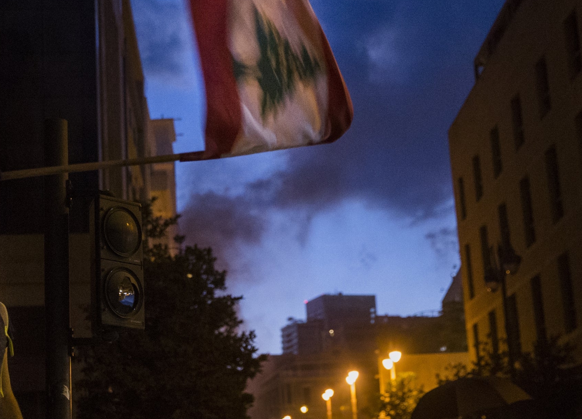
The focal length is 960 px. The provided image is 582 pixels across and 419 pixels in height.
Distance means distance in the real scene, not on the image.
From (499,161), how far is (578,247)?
10426 millimetres

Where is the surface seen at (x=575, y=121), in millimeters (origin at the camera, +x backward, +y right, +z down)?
(-30664, 8988, -2790)

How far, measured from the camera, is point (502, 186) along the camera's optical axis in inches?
1552

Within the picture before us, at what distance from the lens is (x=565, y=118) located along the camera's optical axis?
31.4m

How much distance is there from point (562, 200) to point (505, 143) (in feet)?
21.9

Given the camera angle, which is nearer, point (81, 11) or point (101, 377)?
point (101, 377)

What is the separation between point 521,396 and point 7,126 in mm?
24883

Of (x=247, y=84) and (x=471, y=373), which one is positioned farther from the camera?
(x=471, y=373)

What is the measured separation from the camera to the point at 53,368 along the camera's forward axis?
6205 millimetres

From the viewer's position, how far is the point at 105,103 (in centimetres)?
4010

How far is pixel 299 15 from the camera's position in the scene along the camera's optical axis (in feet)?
20.2

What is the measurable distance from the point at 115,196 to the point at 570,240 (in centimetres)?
2729

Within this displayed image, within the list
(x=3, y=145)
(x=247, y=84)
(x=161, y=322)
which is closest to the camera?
(x=247, y=84)

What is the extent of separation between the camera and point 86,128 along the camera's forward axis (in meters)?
35.4

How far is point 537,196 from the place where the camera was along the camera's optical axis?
3473 cm

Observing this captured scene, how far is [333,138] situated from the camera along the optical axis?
6.15m

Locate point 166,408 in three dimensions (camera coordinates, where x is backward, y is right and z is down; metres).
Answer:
(-26.97, -3.53, 5.63)

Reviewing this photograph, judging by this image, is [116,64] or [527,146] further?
[116,64]

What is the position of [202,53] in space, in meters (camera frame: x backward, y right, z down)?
(-5.88, -0.54, -0.95)

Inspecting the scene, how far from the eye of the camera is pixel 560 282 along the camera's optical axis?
32950mm

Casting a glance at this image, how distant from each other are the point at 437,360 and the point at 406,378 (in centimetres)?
1457

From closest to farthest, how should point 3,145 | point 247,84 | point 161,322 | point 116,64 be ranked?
point 247,84 → point 161,322 → point 3,145 → point 116,64

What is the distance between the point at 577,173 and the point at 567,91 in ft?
8.75
